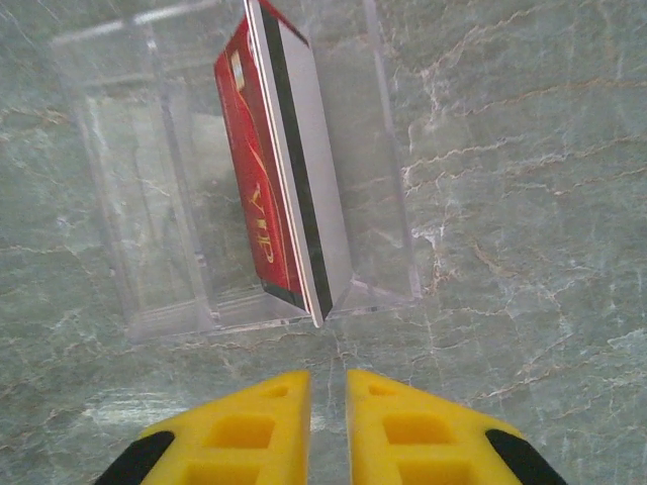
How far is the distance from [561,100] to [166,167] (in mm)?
185

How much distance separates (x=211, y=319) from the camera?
18.4 cm

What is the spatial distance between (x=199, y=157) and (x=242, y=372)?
102 mm

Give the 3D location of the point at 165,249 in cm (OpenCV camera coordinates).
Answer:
(-7.3, 0.4, 17.7)

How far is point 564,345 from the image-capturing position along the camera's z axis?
7.93 inches

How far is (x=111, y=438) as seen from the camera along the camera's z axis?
0.188m

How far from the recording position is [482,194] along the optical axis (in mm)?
187

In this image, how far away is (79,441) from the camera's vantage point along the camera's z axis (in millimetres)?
186

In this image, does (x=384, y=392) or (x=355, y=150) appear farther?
(x=355, y=150)

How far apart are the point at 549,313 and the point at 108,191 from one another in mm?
218

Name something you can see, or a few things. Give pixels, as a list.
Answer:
- clear slotted rack (142, 202)

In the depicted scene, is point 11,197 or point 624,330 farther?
point 624,330

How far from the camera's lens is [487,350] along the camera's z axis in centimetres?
19.8

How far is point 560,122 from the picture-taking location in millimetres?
186

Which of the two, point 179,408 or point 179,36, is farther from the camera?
point 179,408

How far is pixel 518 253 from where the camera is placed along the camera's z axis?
0.193m

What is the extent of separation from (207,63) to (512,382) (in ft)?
0.695

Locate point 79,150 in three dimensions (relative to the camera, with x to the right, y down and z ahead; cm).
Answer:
(-10.7, -3.9, 16.9)
